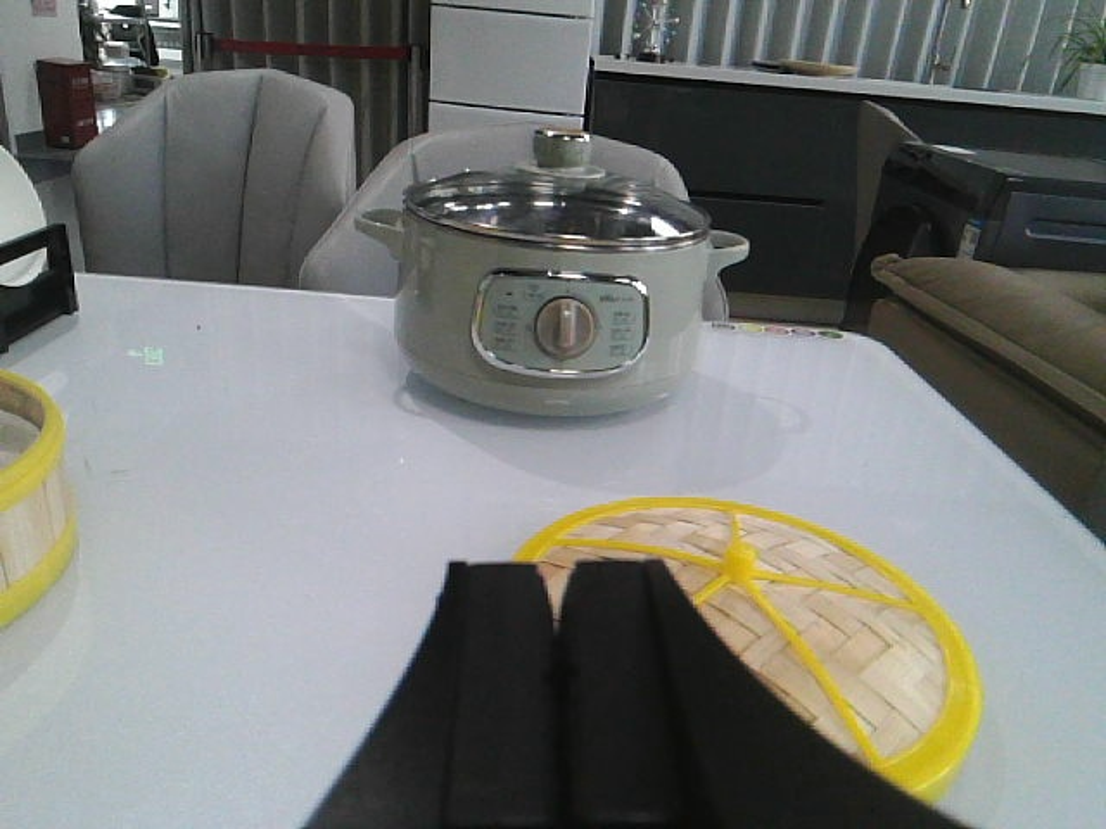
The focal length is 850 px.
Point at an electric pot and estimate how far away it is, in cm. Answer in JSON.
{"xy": [550, 297], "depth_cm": 56.3}
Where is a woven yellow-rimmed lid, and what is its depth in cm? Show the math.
Pixel: (835, 629)
Edges: (580, 511), (978, 717)
Span in pixels = √((978 − 580)² + (717 − 511)²) = 448 px
Real span ≈ 21.1 cm
Depth = focal length × real span ÷ span in pixels = 850 × 21.1 ÷ 448 = 40.0 cm
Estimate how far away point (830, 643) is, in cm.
36.9
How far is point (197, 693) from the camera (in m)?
0.356
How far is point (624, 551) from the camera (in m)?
0.422
